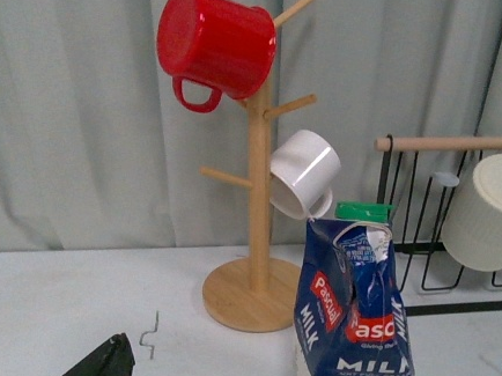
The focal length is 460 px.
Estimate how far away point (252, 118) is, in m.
0.411
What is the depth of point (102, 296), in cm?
52.0
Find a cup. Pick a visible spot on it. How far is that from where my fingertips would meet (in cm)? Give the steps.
Where the fingertips would meet: at (310, 339), depth ≈ 10.2 cm
Cup: at (216, 43), depth ≈ 33.3 cm
Ahead = object depth - fingertip depth = 33.3 - 10.2 = 23.1 cm
Right of the fingertips ≈ -4.7 cm
Down from the fingertips ≈ -16.5 cm
Distance = sqrt(ahead^2 + right^2 + down^2) = sqrt(23.1^2 + (-4.7)^2 + (-16.5)^2) = 28.8 cm
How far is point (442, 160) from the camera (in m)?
0.528
